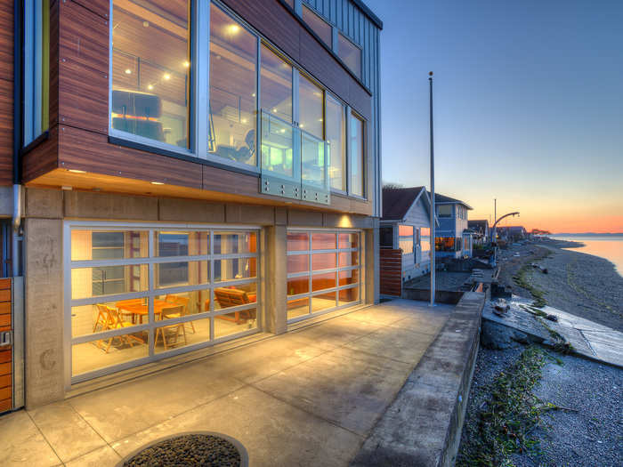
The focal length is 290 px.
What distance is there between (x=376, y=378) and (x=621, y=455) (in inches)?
139

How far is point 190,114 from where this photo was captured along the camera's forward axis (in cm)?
434

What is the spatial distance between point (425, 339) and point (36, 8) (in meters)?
8.99

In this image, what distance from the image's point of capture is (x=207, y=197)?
5309 millimetres

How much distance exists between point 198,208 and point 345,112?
5.71m

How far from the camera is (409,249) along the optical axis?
1986 cm

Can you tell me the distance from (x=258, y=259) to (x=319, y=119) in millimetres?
4146

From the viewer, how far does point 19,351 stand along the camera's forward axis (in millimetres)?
3783

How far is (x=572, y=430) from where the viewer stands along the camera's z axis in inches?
192

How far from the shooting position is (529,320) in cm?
1080

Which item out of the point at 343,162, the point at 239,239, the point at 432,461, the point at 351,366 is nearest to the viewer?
the point at 432,461

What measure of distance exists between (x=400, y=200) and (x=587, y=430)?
16.2m

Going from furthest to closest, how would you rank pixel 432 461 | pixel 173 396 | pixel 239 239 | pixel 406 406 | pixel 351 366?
pixel 239 239
pixel 351 366
pixel 173 396
pixel 406 406
pixel 432 461

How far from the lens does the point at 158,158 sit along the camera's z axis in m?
3.83

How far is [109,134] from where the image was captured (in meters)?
3.34

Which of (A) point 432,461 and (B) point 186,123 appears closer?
(A) point 432,461

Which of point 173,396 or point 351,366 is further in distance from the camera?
point 351,366

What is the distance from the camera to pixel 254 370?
17.0 ft

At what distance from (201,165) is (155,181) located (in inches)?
30.5

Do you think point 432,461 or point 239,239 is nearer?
point 432,461

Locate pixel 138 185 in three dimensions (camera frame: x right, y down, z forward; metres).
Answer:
(-2.36, -0.66, 4.02)

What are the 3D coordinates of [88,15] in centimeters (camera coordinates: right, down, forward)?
(-236, -231, 312)

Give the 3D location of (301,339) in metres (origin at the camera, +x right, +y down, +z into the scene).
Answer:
(-0.24, 2.50, 6.95)
